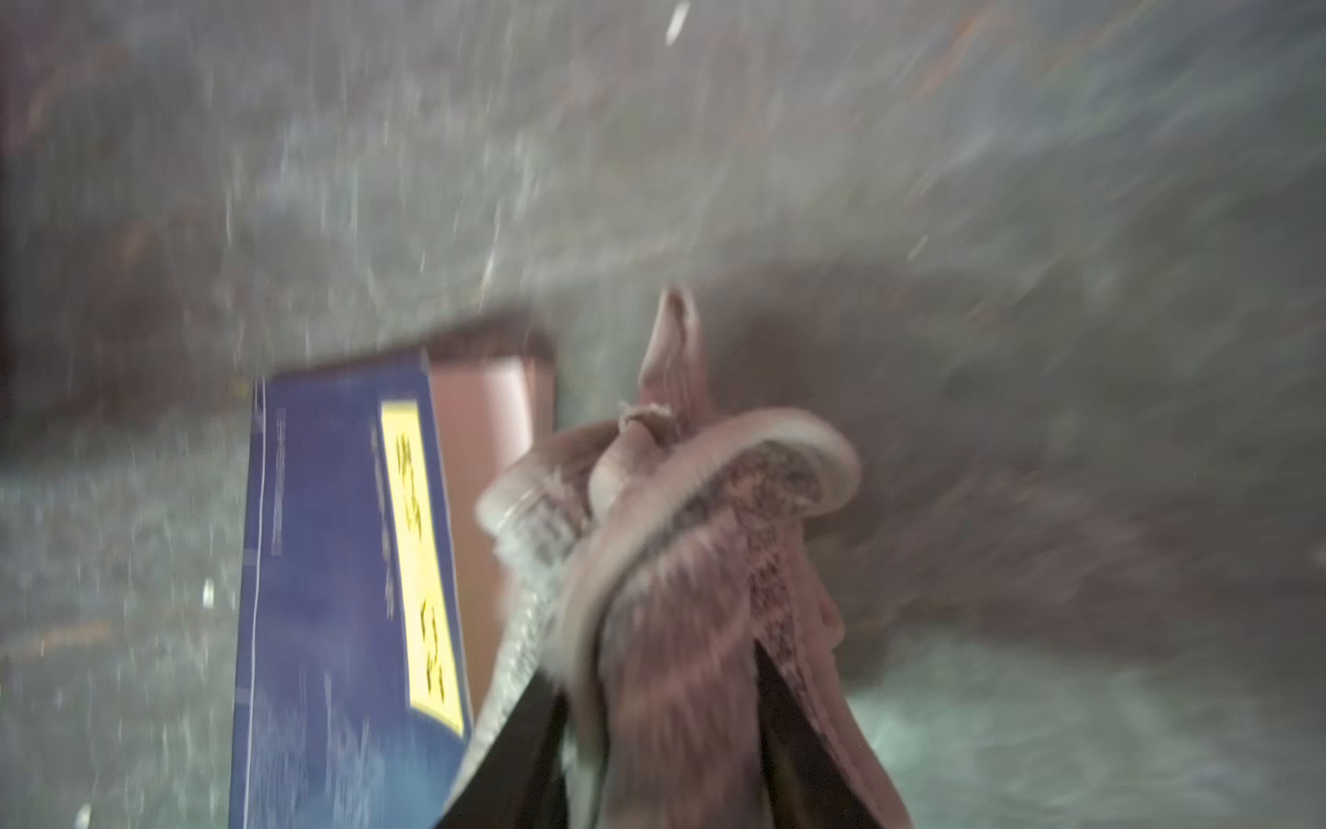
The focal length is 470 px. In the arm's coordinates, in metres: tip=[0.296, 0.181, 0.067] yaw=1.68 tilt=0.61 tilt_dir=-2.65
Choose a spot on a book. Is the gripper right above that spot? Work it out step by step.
Book: at (370, 582)
Going straight down, the gripper lands at: (703, 593)
Error right in the image ≈ -0.117 m
Error up in the image ≈ -0.001 m
Image right, in the arm's axes = (cos(yaw), sin(yaw)) = (cos(1.68), sin(1.68)) = (-0.109, 0.994)
Image up, in the arm's axes = (-sin(yaw), cos(yaw)) = (-0.994, -0.109)
Move = error right · image right + error up · image up = -0.117 · (-0.109, 0.994) + (-0.001) · (-0.994, -0.109) = (0.014, -0.116) m
Goal = tip + move = (0.296, 0.181) + (0.014, -0.116) = (0.310, 0.065) m
Length of the move = √(0.014² + (-0.116)²) = 0.117 m
Lined up (within 0.02 m)? 0.117 ≥ 0.02, so no
